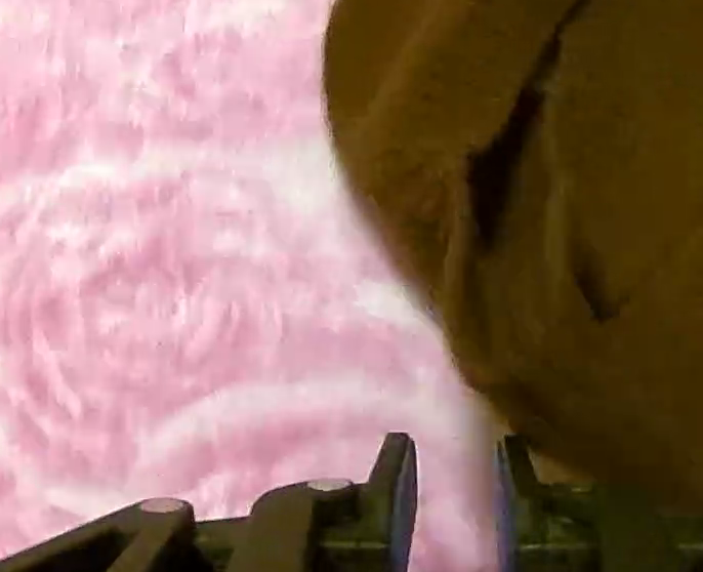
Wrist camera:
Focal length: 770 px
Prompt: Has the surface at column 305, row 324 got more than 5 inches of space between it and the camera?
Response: yes

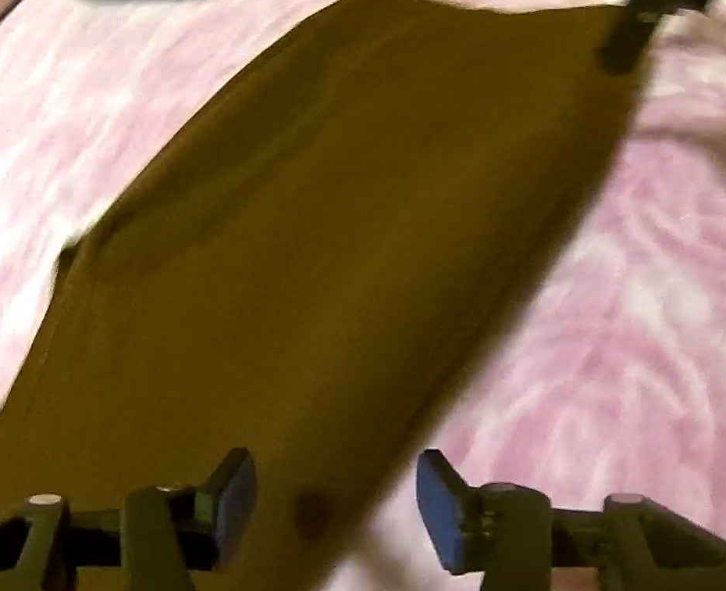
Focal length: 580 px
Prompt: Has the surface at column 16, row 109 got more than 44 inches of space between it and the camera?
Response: no

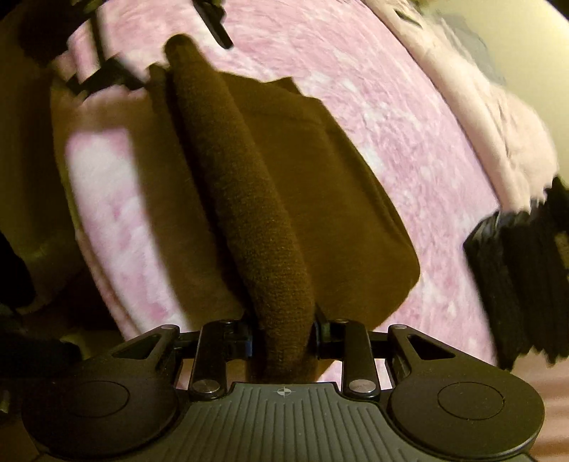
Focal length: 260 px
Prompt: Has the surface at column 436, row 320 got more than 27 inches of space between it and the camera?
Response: no

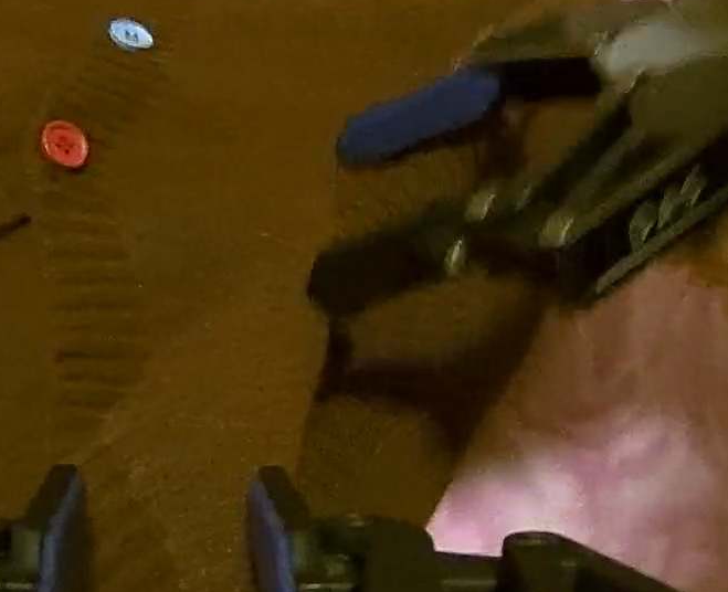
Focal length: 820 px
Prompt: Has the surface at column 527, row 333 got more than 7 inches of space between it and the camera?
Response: yes

